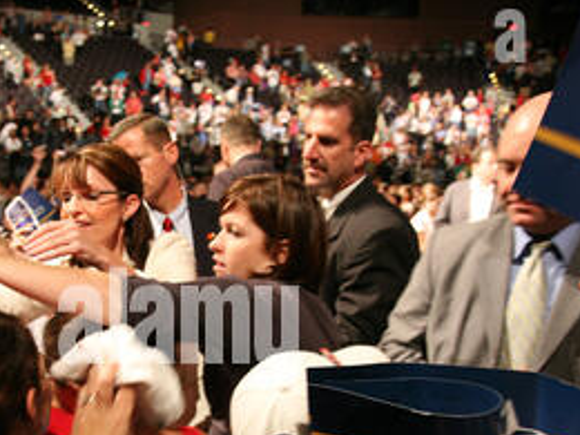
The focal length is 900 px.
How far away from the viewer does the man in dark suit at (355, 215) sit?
2152 mm.
